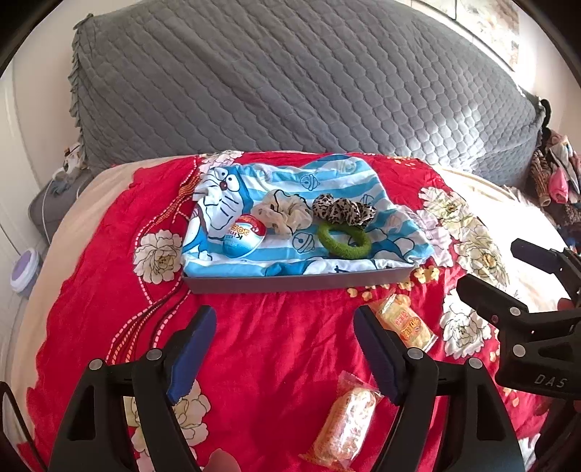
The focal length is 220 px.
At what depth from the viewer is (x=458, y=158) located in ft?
2.008

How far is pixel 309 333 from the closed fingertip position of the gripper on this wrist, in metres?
0.130

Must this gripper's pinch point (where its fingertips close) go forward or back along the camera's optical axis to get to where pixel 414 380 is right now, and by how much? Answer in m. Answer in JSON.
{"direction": "back", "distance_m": 0.073}

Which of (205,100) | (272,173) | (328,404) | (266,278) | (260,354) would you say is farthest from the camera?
(205,100)

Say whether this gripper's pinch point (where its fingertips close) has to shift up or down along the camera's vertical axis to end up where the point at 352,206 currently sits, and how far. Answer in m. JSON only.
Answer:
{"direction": "up", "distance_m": 0.091}

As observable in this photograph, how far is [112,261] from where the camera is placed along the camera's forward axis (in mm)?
269

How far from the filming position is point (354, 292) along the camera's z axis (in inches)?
10.98

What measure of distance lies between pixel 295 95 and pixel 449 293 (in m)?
0.562

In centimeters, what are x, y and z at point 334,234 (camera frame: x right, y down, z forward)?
(7.2, -2.1, 33.6)

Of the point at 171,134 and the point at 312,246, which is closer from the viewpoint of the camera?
the point at 312,246

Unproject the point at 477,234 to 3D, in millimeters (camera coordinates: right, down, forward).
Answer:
(385, -30, 331)

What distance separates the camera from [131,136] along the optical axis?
478 mm

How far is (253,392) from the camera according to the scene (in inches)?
7.70

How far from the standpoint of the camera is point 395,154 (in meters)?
0.613

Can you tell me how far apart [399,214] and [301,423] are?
11.63 inches

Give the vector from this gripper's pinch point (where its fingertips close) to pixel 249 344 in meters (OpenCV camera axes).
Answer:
(-0.042, 0.072, 0.103)

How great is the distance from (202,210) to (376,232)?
0.262 metres

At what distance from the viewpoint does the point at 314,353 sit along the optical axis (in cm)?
22.4

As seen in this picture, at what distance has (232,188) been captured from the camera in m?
0.374

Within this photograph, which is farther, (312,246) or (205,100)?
(205,100)

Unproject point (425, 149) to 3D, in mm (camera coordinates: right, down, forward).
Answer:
(469, -335, 600)

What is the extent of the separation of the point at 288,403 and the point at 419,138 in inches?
30.74

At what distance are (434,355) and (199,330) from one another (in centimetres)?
26.2

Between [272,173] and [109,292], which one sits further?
[272,173]

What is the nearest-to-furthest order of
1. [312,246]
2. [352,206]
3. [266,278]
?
[266,278] → [352,206] → [312,246]

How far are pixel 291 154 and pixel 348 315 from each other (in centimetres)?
40.3

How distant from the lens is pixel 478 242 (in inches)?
12.60
